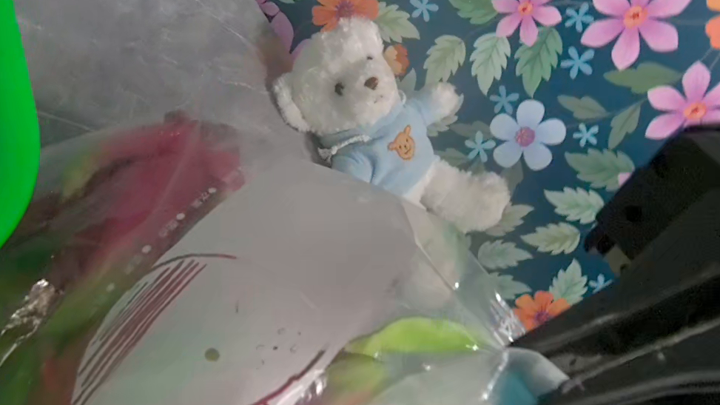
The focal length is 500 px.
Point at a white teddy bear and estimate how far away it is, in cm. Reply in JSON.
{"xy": [341, 99], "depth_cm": 53.3}
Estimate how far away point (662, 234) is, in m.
0.133
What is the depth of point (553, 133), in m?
0.637
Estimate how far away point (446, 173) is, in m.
0.619
